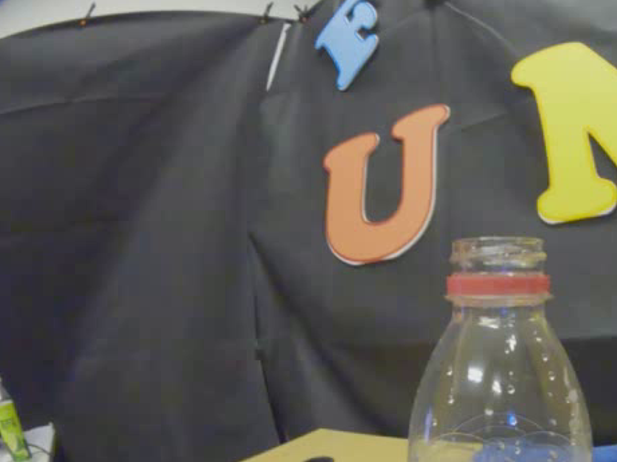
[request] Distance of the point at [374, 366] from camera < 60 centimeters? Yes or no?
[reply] No
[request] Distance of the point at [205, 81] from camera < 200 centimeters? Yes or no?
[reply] Yes
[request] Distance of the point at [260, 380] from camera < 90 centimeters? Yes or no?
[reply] No
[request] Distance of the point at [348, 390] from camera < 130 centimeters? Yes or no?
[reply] Yes
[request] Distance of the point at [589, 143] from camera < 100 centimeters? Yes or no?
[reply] Yes
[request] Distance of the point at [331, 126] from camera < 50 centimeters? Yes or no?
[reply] No
